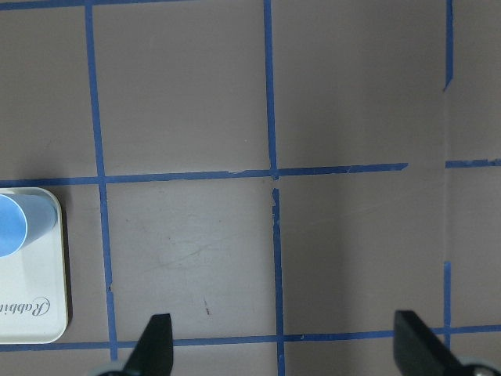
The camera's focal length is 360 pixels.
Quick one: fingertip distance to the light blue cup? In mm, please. About 387 millimeters.
